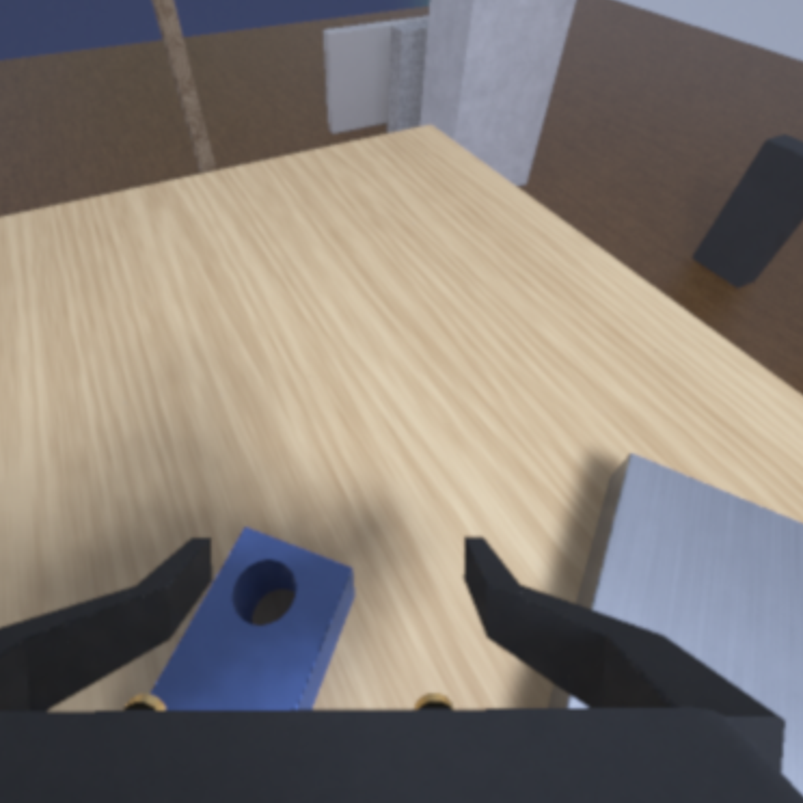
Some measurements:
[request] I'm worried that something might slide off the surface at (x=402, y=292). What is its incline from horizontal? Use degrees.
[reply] 0 deg.
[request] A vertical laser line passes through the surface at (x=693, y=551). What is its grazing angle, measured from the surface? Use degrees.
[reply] 90 deg.
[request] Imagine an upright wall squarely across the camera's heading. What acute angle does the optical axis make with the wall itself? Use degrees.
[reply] 38 deg.
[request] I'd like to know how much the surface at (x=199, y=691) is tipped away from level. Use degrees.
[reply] 0 deg.
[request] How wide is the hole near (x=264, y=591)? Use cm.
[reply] 2.1 centimetres.
